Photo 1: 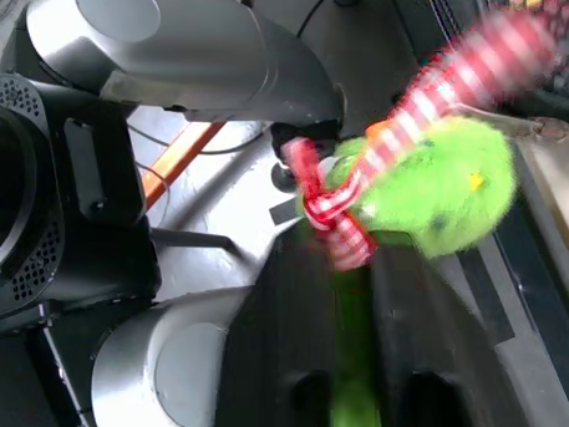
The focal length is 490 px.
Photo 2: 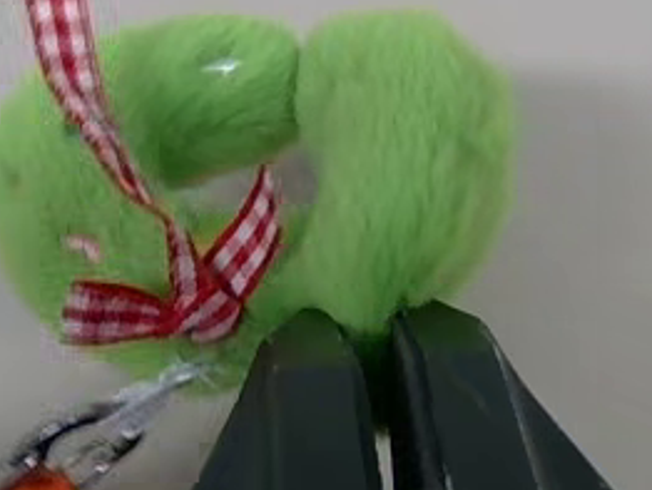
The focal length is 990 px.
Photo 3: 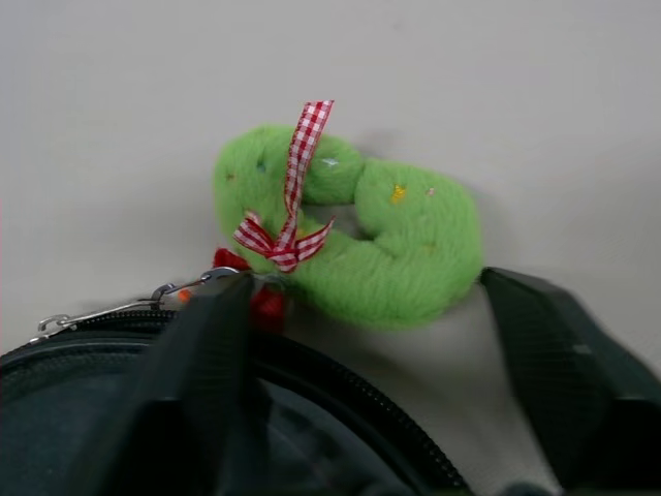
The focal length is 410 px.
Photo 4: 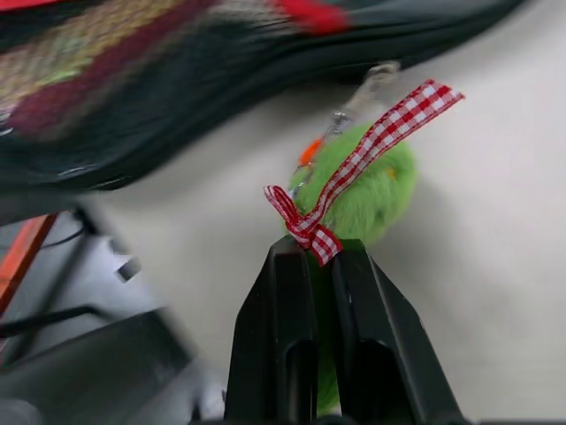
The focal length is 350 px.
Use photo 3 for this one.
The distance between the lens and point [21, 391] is 10.9 centimeters.
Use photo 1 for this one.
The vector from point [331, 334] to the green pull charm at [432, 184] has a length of 3.6 centimeters.
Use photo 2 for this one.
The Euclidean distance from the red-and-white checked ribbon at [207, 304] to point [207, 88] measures 2.7 centimeters.
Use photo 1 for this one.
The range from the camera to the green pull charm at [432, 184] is 8.9 centimeters.
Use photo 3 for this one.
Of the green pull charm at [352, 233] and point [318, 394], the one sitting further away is the green pull charm at [352, 233].
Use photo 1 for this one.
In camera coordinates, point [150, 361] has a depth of 25.5 centimeters.
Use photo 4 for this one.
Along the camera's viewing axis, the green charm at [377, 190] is 9.1 centimeters out.
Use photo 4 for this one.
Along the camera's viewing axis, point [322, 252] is 8.2 centimeters out.
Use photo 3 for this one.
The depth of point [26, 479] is 10.3 centimeters.
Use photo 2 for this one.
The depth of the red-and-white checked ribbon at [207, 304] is 10.0 centimeters.
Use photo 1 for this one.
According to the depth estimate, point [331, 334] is 6.8 centimeters from the camera.
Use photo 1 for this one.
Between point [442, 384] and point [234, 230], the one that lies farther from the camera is point [234, 230].
